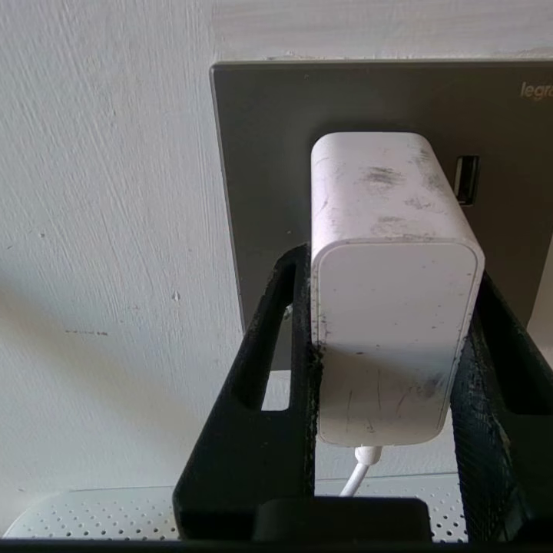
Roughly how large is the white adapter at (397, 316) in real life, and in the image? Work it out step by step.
Real size: about 7.3 cm
Edge pixels: (397, 133), (397, 444)
Size in pixels = 444 - 133 = 311 px
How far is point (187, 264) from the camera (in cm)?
14.7
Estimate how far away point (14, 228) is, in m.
0.141
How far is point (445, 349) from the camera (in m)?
0.102
